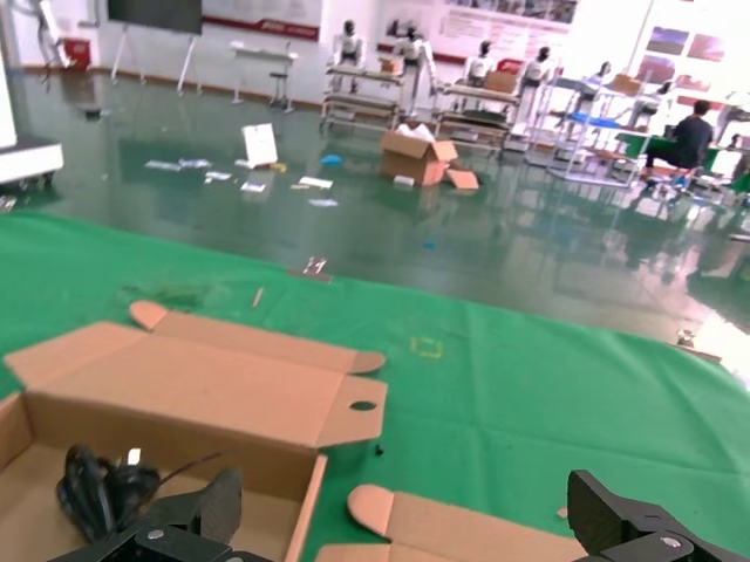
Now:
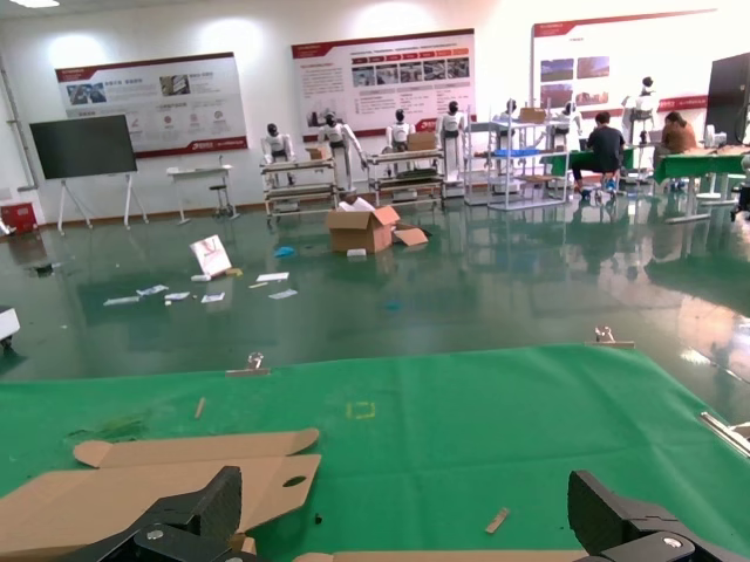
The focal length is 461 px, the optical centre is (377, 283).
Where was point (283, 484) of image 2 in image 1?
[349, 405]
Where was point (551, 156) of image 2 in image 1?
[630, 134]
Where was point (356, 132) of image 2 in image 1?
[434, 54]
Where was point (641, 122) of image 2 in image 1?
[738, 123]
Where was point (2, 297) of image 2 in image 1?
[50, 131]
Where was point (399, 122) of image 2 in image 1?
[481, 55]
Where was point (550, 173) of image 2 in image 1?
[622, 153]
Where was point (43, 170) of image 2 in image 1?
[108, 8]
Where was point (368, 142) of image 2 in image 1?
[443, 68]
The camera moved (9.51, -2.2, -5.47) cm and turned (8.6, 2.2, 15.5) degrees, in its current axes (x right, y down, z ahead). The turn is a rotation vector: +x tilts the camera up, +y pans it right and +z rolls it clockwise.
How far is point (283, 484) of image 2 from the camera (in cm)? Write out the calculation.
In image 1: (349, 405)
Lens distortion: small
Corrected for the turn = (349, 405) rotated by (-8.6, -2.2, -15.5) degrees = (375, 488)
Shift in x = 375 - 283 = 92 px
Pixels from centre = 375 - 377 = -2 px
Depth = (focal length · move right - pixels from centre · move ahead) / shift = (461 · 9.51 - (-2) · (-5.47)) / 92 = (4384.11 - 10.94) / 92 = 4373.17 / 92 = 47.5 cm
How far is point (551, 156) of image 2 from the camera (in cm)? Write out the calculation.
In image 1: (630, 134)
Lens distortion: small
Corrected for the turn = (630, 134) rotated by (-8.6, -2.2, -15.5) degrees = (560, 153)
Shift in x = 560 - 551 = 9 px, too small to triangulate
Estimated depth ≈ 586.1 cm
